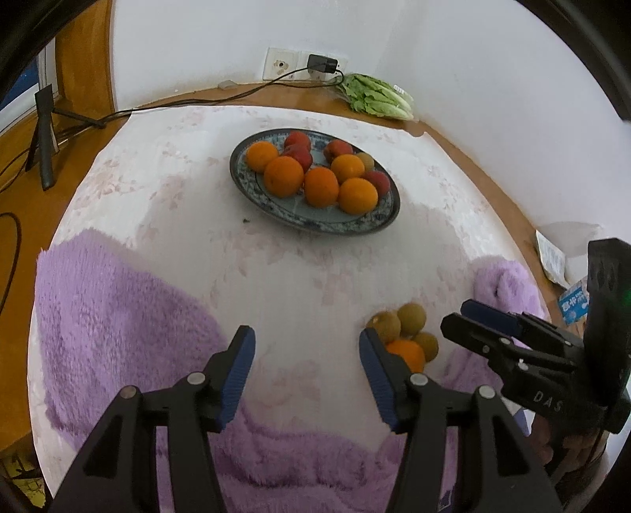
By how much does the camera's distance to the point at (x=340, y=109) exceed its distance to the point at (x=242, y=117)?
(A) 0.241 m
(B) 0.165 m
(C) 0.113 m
C
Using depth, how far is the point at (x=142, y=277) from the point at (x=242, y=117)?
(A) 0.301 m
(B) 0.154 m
A
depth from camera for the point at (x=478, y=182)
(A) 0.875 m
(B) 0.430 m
B
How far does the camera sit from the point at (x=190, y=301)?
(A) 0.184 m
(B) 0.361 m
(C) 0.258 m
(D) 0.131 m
D
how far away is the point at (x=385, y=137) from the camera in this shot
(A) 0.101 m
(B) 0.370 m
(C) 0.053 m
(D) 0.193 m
B
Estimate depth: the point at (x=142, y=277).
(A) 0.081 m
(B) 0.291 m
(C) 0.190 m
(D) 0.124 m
D
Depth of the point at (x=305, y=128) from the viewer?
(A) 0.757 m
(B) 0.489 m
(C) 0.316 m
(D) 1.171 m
C
